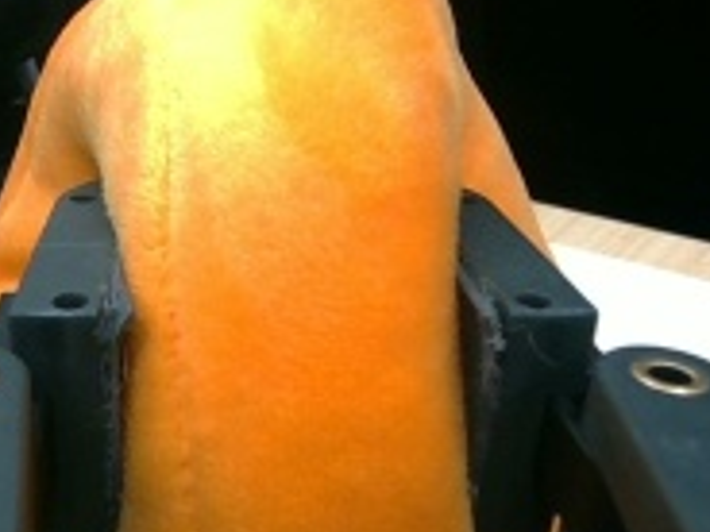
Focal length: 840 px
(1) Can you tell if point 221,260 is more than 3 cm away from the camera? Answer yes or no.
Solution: yes
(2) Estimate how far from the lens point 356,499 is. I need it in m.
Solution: 0.08 m
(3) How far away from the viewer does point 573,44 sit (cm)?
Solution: 118 cm
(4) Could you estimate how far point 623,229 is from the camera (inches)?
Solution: 25 in
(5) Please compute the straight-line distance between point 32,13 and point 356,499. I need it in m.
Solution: 1.62 m
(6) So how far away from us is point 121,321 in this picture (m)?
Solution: 0.08 m
